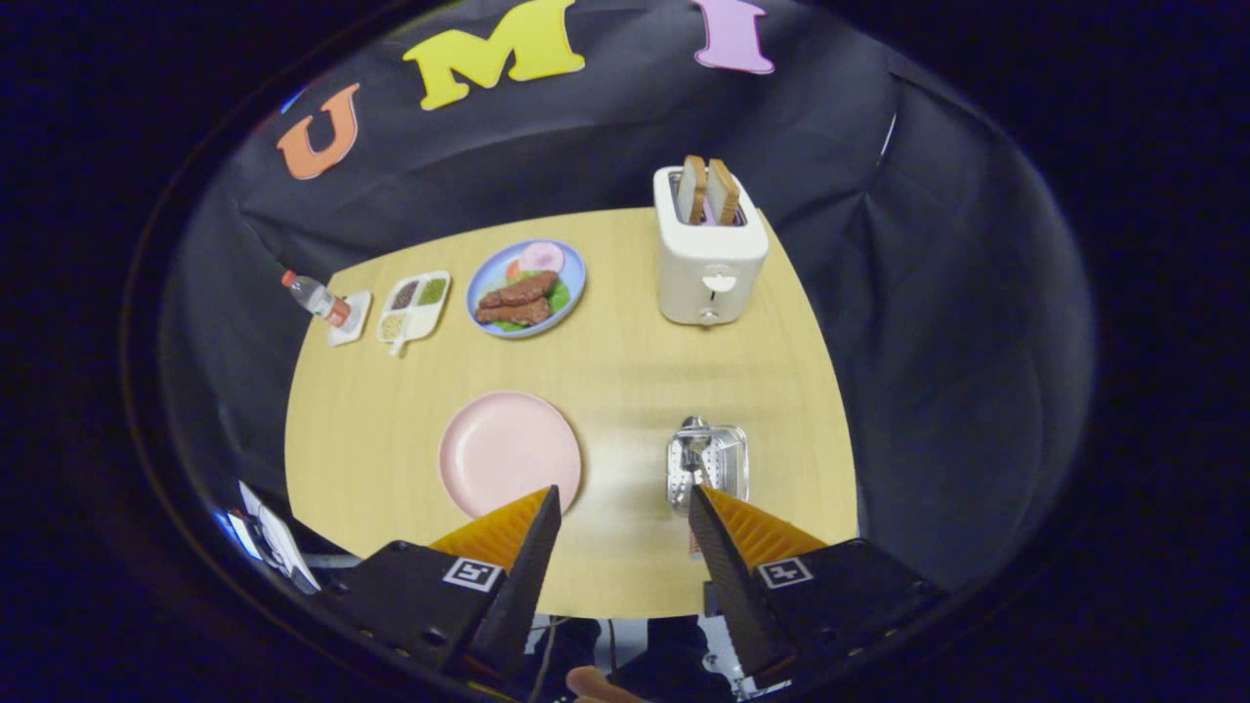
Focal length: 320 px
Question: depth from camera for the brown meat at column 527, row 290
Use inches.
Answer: approx. 17.6 inches

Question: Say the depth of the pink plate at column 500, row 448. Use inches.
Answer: approx. 14.9 inches

